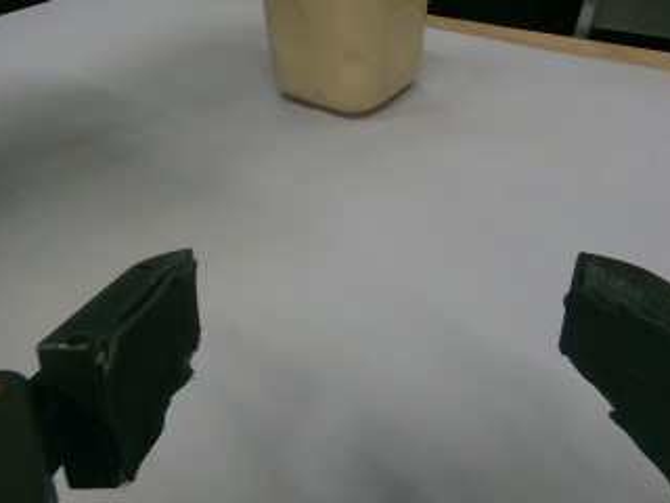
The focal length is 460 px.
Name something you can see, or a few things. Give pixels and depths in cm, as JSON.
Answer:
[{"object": "beige cup", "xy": [346, 51], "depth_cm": 25.8}]

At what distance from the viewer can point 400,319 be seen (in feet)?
0.580

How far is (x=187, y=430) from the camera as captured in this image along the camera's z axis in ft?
0.485

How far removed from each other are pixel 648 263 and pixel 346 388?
0.140m

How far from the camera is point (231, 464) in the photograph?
14.0 centimetres

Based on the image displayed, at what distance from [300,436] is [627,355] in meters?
0.100

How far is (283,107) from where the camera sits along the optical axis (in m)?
0.308

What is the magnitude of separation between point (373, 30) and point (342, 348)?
181 mm

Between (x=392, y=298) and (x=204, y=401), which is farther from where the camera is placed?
(x=392, y=298)

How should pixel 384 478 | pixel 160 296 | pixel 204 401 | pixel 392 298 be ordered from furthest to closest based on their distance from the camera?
pixel 392 298
pixel 204 401
pixel 384 478
pixel 160 296

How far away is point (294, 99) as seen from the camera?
1.040ft

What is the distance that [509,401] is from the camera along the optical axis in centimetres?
15.0

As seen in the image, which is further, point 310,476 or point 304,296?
point 304,296

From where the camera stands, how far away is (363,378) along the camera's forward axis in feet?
0.522

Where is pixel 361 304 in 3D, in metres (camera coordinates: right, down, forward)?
(0.010, 0.021, 0.183)

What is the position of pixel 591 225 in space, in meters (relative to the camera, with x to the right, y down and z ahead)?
(0.119, -0.012, 0.211)

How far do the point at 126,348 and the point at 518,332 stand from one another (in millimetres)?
144

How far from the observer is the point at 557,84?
31.6 centimetres
